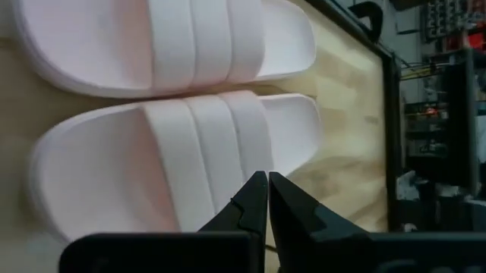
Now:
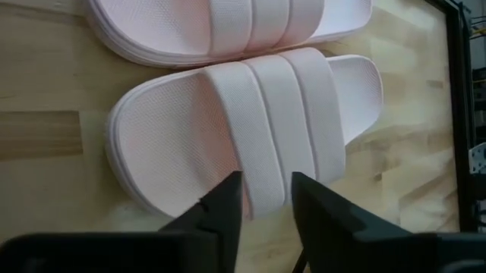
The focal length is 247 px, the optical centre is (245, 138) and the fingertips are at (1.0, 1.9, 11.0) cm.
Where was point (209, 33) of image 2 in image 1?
[152, 70]
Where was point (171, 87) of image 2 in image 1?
[108, 121]
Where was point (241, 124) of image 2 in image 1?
[175, 159]
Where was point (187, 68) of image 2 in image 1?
[128, 101]
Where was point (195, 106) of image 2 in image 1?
[132, 139]
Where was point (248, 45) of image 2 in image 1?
[192, 83]
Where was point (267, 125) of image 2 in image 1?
[201, 160]
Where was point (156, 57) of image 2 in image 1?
[93, 90]
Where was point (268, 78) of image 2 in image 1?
[205, 117]
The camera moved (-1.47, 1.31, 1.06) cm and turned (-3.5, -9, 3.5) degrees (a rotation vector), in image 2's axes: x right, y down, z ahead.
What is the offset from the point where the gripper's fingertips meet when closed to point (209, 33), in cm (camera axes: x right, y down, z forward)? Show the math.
Match in image 1: (152, 70)
Lens distortion: small
With the camera's turn undone = (152, 70) rotated by (3.5, 9, -3.5) degrees = (189, 62)
Parallax in y = 62 - 33 = 29 px
Pixels from centre = 62 - 138 = -76 px
Depth = (focal length · move down - pixels from centre · move ahead) / parallax = (247 · 1.31 - (-76) · 1.06) / 29 = (323.57 - (-80.56)) / 29 = 404.13 / 29 = 13.9 cm
Right of the camera = (x - centre x) · depth / focal length = (209 - 245) · 13.9 / 247 = -2.0 cm
Down from the camera = (y - centre y) · depth / focal length = (33 - 138) · 13.9 / 247 = -5.9 cm
Offset = (right, down, depth) - fingertips = (-2.0, -5.9, 13.9) - (1.0, 1.9, 11.0) = (-3.0, -7.8, 2.9) cm
Between the fingers? no
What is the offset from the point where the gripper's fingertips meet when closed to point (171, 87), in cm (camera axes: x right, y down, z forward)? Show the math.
Match in image 1: (108, 121)
Lens distortion: small
With the camera's turn undone = (108, 121) rotated by (3.5, 9, -3.5) degrees = (153, 114)
Parallax in y = 114 - 87 = 27 px
Pixels from centre = 114 - 138 = -24 px
Depth = (focal length · move down - pixels from centre · move ahead) / parallax = (247 · 1.31 - (-24) · 1.06) / 27 = (323.57 - (-25.44)) / 27 = 349.01 / 27 = 12.9 cm
Right of the camera = (x - centre x) · depth / focal length = (171 - 245) · 12.9 / 247 = -3.9 cm
Down from the camera = (y - centre y) · depth / focal length = (87 - 138) · 12.9 / 247 = -2.7 cm
Offset = (right, down, depth) - fingertips = (-3.9, -2.7, 12.9) - (1.0, 1.9, 11.0) = (-4.9, -4.6, 1.9) cm
Between the fingers? no
